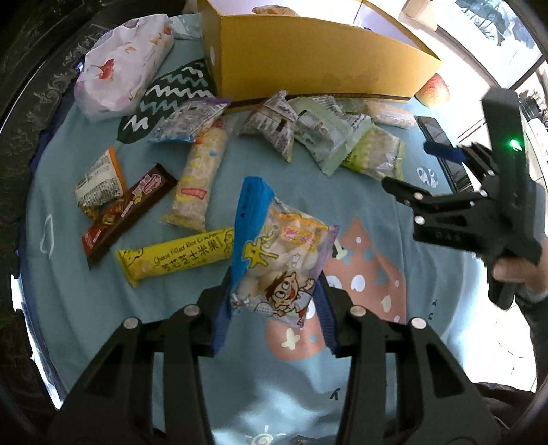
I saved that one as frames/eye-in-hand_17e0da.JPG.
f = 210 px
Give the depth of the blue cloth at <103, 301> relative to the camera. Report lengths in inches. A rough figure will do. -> 5
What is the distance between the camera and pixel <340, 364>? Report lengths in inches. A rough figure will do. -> 6
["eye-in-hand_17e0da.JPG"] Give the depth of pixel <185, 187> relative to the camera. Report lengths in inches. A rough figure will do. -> 6
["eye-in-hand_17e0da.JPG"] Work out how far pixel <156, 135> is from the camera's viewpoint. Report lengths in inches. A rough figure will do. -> 7
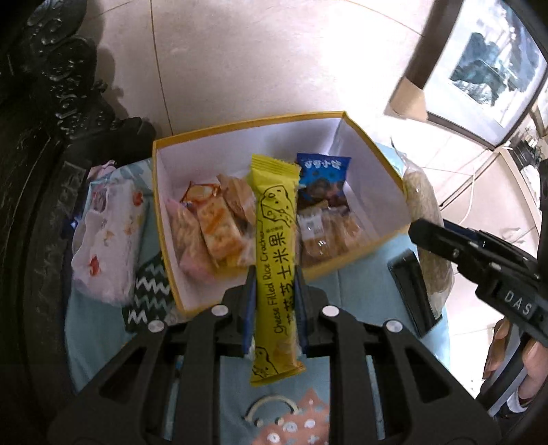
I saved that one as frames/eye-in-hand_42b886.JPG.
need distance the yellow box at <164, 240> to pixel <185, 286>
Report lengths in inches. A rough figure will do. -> 2
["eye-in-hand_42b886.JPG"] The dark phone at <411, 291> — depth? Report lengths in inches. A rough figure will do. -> 12
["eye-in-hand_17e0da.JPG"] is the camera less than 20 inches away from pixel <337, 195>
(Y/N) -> Y
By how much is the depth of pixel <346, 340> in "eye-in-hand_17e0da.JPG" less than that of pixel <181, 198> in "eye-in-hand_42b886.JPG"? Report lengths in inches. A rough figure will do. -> 10
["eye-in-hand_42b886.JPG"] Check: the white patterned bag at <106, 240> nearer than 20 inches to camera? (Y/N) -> Y
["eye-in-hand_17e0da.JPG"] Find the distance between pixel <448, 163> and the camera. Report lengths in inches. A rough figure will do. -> 10
